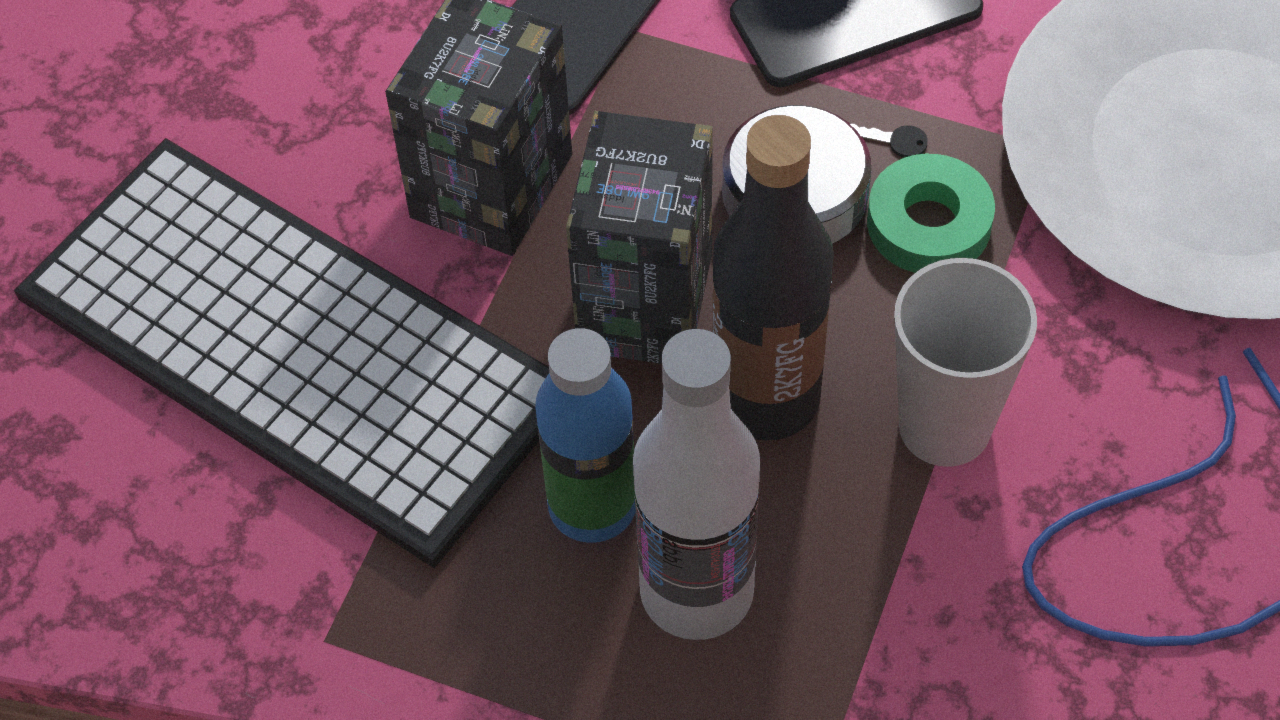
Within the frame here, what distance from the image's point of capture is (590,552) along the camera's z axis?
1.180 m

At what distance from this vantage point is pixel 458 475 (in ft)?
3.903

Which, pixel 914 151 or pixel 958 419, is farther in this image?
pixel 914 151

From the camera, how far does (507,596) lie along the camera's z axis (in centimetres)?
116.7

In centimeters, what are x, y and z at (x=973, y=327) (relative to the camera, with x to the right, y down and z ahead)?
(17.6, -1.7, 117.5)

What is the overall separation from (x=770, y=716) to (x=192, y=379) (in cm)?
36.7

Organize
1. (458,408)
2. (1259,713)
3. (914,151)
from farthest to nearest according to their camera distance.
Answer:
(914,151), (458,408), (1259,713)

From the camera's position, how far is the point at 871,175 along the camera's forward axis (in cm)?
130.3

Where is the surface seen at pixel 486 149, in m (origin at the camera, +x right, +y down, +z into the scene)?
(-0.083, -0.113, 1.196)

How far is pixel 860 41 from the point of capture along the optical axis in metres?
1.345

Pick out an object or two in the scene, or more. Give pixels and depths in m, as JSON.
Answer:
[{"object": "cup", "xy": [960, 337], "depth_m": 1.185}]

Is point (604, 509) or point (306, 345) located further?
point (306, 345)

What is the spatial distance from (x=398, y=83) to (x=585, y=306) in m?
0.156

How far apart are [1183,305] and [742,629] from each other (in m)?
0.307

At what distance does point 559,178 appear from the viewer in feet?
4.289

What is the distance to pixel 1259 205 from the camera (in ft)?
4.203

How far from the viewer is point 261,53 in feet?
4.469

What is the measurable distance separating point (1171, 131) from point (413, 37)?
18.11 inches
